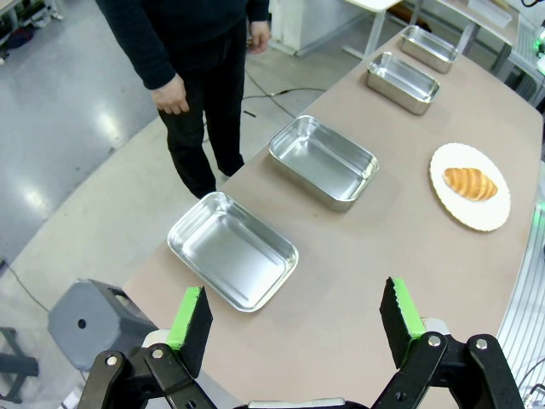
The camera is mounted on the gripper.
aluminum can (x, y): not in view
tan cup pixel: no tan cup in view
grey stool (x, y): 94,314
